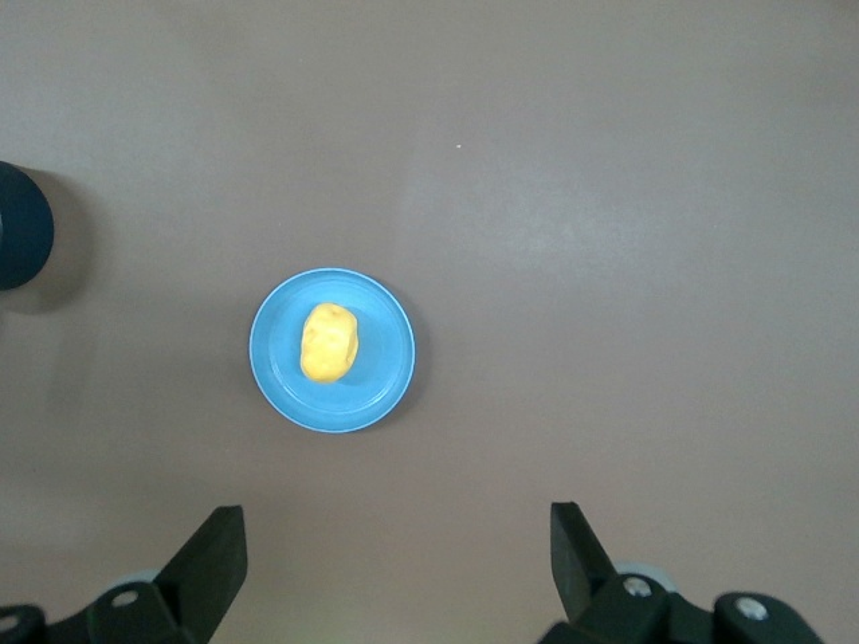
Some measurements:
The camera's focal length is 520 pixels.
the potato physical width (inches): 2.5
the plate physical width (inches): 7.8
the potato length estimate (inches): 3.6
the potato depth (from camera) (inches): 22.8
